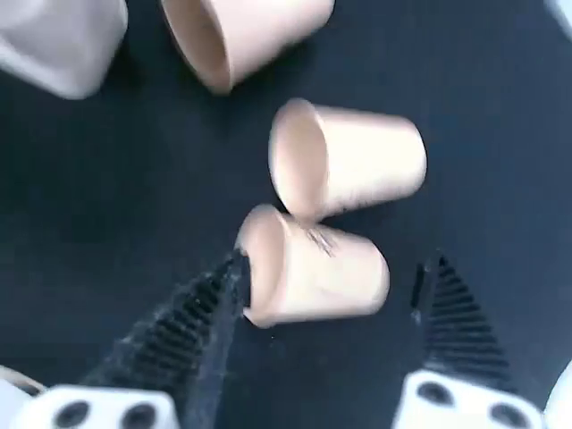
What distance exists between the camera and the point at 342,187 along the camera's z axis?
0.24m

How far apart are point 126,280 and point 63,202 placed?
6.3 centimetres

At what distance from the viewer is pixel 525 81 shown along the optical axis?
36.6 centimetres

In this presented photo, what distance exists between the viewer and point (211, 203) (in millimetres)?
280

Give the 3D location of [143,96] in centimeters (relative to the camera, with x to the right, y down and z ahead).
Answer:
(-8.6, -7.1, 25.5)

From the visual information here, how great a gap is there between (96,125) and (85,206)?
0.164 feet

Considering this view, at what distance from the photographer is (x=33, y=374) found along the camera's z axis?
0.849ft

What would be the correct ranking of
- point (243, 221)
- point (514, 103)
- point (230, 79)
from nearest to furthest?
point (230, 79)
point (243, 221)
point (514, 103)

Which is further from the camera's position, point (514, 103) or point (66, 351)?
point (514, 103)

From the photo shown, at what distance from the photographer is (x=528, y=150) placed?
37.8 cm

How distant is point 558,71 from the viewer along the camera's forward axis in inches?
14.86

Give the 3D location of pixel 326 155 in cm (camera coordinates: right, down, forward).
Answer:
(2.6, -3.1, 23.4)

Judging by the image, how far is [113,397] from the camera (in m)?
0.07

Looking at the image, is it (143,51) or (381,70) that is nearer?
(143,51)

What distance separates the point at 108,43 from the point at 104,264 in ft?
0.44

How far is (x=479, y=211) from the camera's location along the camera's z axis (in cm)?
36.9

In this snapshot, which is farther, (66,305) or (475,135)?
(475,135)

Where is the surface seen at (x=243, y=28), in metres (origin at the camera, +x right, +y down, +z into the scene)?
(-0.019, -0.093, 0.209)

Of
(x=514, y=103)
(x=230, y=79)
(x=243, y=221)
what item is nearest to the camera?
(x=230, y=79)

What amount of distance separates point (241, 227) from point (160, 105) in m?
0.10

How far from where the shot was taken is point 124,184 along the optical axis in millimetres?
259

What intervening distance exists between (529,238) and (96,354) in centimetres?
39.1

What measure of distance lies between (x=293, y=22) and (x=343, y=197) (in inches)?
4.11
